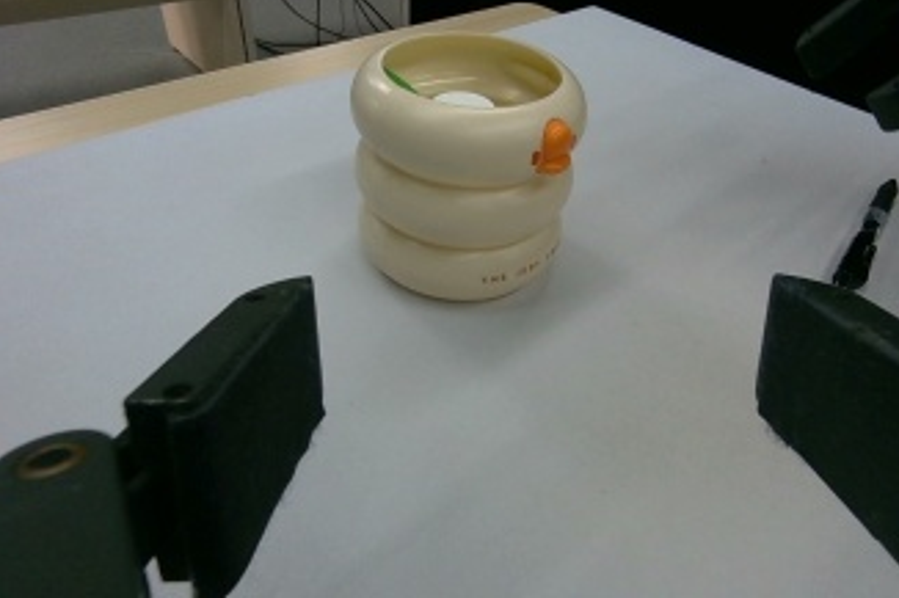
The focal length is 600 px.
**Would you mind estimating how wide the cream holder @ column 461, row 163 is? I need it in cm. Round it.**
9 centimetres

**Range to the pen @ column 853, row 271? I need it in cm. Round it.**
32 centimetres

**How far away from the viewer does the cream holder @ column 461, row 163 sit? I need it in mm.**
230 millimetres

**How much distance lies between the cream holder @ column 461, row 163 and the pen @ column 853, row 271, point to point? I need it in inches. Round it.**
9 inches

